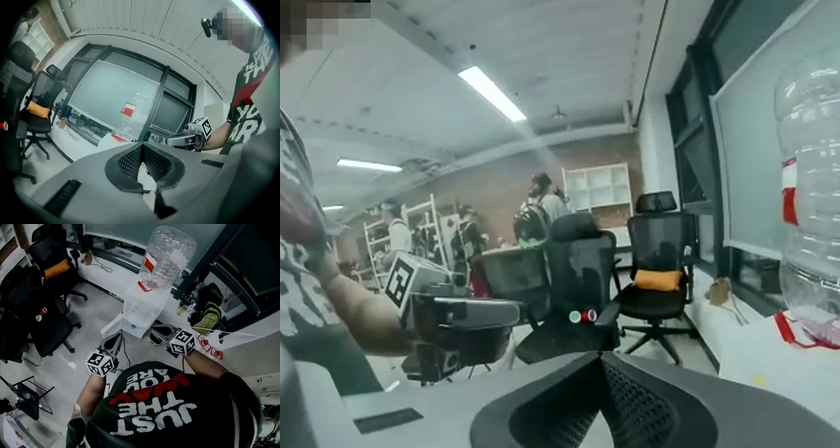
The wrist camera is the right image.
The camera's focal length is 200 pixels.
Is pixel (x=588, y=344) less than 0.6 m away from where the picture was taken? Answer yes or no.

No.

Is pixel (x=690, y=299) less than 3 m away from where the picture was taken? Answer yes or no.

Yes.

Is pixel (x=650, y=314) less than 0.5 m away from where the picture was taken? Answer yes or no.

No.

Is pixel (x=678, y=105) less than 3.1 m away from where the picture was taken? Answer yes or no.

Yes.

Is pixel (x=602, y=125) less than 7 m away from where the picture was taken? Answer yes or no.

Yes.

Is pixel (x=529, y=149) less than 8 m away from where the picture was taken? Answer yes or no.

Yes.

